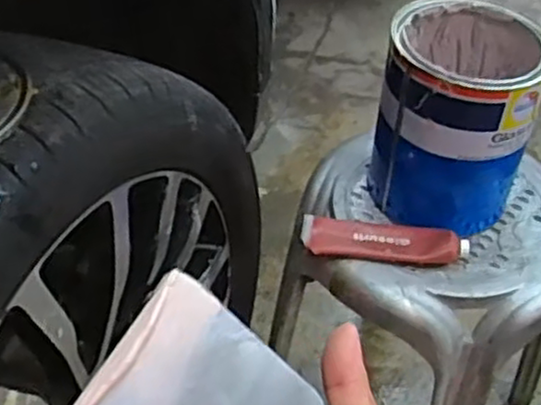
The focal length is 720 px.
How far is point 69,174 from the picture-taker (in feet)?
1.803

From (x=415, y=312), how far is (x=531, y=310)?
5.32 inches

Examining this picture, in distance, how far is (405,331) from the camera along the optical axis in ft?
2.367

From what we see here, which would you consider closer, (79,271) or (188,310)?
(188,310)

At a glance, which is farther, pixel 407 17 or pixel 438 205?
pixel 438 205

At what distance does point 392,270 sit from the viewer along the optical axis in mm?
744

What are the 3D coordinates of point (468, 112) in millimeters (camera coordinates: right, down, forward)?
(187, -85, 667)

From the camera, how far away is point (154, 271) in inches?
28.63

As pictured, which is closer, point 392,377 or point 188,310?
point 188,310

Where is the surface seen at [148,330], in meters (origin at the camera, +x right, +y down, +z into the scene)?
(-0.057, 0.060, 0.345)

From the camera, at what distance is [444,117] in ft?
2.218

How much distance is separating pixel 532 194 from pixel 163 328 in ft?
2.003

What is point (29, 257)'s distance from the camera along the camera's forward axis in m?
0.530

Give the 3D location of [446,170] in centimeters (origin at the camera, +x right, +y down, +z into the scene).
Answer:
(19.2, -3.5, 77.1)

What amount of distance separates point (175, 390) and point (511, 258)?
0.521 m

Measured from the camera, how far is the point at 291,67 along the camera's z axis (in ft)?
6.218

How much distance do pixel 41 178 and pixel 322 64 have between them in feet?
4.622

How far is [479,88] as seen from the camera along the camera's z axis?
0.650 metres

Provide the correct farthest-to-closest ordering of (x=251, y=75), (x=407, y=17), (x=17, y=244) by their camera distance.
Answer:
(x=251, y=75), (x=407, y=17), (x=17, y=244)

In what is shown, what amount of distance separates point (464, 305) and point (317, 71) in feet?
3.931

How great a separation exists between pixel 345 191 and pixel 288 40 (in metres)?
1.273

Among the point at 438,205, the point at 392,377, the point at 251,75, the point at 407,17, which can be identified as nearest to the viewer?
the point at 407,17

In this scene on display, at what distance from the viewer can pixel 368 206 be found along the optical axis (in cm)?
81.4
